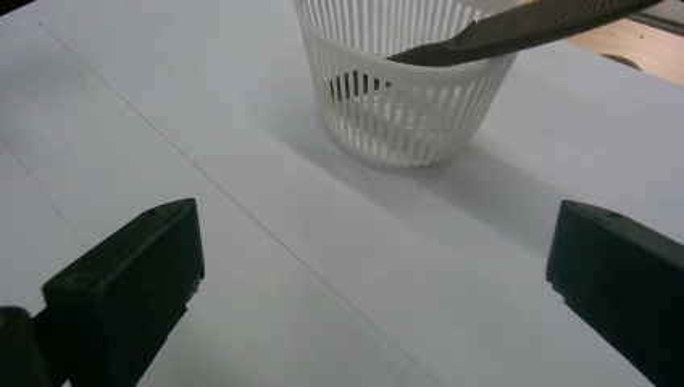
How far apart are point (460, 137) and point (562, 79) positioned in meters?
0.13

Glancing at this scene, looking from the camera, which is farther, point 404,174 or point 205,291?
point 404,174

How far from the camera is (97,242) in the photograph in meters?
0.24

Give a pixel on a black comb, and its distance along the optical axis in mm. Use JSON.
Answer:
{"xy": [518, 26], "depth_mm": 168}

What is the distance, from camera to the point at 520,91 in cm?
28.5

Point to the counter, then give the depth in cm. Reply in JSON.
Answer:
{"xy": [266, 234], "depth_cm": 23.5}

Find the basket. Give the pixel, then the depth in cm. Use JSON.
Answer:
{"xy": [404, 89], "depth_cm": 18.5}

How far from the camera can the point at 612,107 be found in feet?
0.89

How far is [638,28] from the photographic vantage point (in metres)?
0.34

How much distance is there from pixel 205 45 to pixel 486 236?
12.17 inches

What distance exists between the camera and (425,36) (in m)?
0.25

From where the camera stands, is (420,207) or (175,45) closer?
(420,207)

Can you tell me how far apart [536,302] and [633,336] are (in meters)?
0.14

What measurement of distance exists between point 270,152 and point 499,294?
0.607ft

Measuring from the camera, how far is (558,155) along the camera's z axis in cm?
25.1

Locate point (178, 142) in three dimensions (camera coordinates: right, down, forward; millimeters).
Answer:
(-131, -41, 282)

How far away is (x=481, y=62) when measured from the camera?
172 mm

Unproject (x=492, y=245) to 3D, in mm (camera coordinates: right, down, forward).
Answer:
(95, 33, 220)

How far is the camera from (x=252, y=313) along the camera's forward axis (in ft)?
0.68
